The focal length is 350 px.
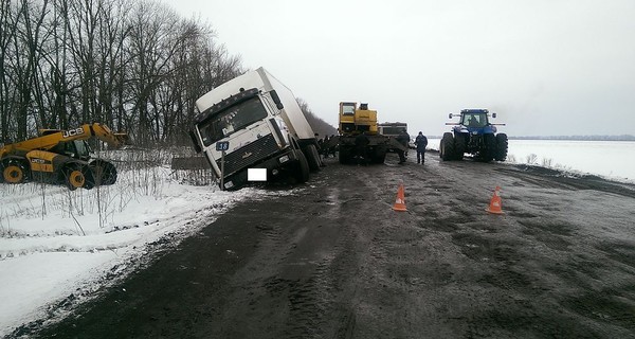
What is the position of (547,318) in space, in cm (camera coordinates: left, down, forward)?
(-201, 130, 305)

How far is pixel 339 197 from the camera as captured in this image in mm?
9008

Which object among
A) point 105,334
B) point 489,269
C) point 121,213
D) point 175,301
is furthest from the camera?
point 121,213

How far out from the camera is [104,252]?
4.68 m

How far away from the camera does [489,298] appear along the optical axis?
340 centimetres

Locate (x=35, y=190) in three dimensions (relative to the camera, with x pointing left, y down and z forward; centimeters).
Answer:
(852, 62, 1055)

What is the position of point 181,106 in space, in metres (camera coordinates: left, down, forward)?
(14.62, -6.77, 37.53)

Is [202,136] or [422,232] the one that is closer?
[422,232]

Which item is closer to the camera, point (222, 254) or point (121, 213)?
point (222, 254)

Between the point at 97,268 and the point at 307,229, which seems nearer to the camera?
the point at 97,268

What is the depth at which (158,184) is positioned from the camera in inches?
414

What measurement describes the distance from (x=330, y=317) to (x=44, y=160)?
11652mm

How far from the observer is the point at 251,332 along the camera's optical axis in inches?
111

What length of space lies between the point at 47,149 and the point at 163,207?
686 centimetres

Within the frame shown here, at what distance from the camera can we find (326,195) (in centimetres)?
934

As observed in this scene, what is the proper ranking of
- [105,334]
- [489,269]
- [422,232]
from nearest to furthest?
[105,334], [489,269], [422,232]

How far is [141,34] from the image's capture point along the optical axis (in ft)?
112

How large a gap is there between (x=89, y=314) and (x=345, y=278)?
8.12 feet

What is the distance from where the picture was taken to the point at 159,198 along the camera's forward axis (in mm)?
8570

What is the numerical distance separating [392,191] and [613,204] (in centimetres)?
523

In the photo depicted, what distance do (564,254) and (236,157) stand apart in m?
7.98

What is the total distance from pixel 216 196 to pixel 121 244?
4199mm

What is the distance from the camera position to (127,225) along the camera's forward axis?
6.14m
